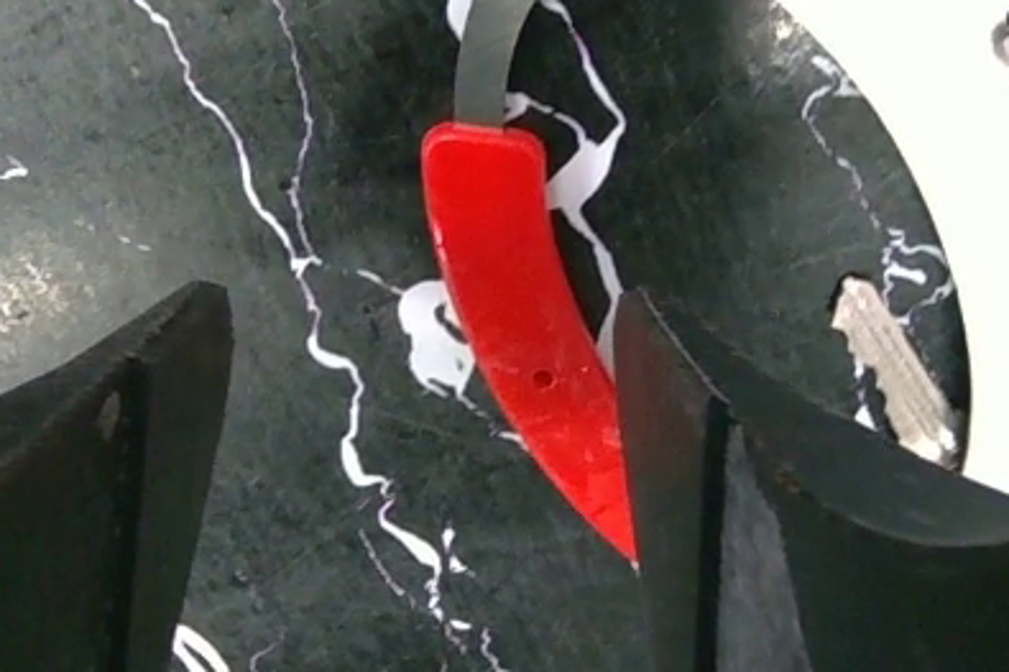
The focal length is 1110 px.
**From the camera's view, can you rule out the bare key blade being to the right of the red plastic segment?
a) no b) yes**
a

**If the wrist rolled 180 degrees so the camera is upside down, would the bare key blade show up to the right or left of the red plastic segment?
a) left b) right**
a

